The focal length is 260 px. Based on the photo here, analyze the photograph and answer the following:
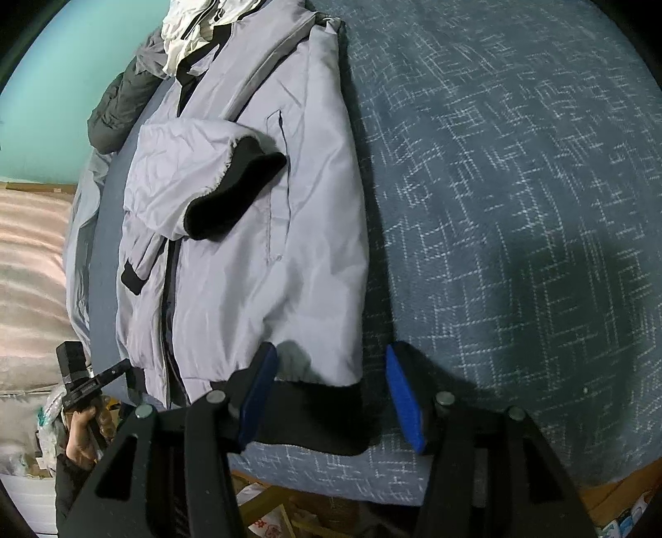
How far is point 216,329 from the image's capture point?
15.6 centimetres

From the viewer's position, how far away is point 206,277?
0.179m

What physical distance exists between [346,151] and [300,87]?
10.9cm

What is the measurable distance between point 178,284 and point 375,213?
0.202 metres

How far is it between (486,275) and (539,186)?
0.053 m

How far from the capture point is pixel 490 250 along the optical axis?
99 mm

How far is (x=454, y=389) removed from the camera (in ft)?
0.348

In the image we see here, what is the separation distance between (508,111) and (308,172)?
0.124 m

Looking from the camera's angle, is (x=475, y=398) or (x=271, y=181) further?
(x=271, y=181)

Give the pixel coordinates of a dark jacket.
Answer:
[120,108]

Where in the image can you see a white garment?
(186, 37)

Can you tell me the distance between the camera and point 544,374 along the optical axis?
0.082 meters

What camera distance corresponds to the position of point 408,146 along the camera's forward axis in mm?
122

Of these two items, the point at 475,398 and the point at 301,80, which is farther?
the point at 301,80

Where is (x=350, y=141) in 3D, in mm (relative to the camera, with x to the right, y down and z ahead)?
(10, -84, 131)

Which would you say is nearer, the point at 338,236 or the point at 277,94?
the point at 338,236

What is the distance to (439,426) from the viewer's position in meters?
0.069

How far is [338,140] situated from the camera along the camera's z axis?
0.131 metres

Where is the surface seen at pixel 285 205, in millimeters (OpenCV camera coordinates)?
(-31, -52, 158)
